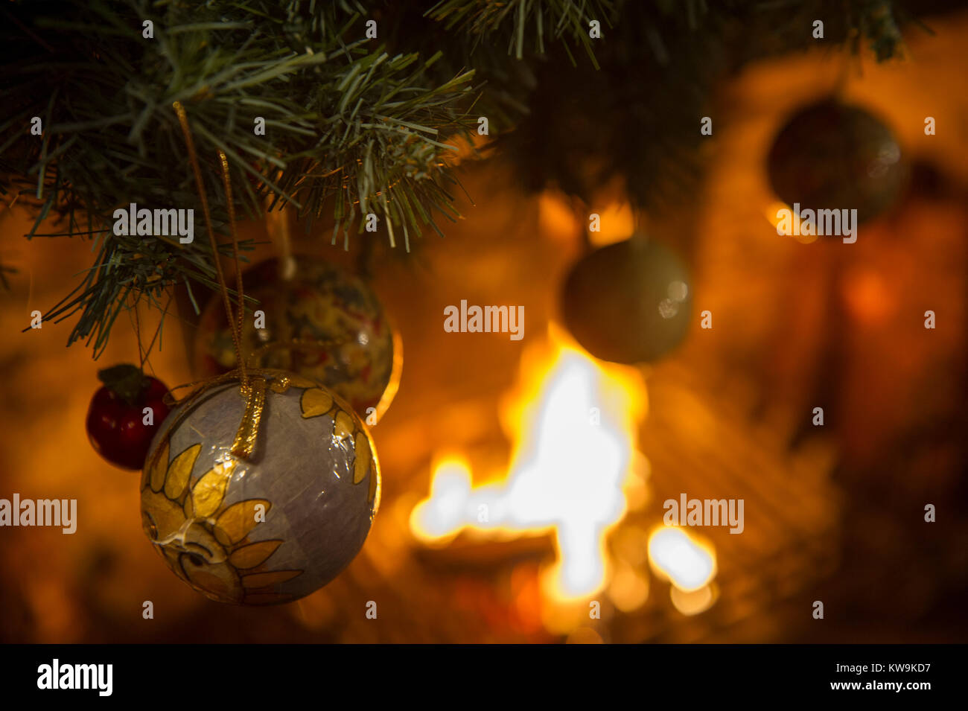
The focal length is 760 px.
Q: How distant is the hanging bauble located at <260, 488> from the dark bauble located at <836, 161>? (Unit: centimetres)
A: 29.9 cm
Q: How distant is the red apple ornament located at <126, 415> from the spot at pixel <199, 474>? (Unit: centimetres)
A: 5.6 cm
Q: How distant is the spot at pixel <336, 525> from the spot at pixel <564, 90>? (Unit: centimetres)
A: 23.9 cm
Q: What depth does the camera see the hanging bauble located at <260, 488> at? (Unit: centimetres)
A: 23.3 cm
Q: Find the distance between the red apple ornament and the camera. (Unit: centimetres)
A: 27.0 cm
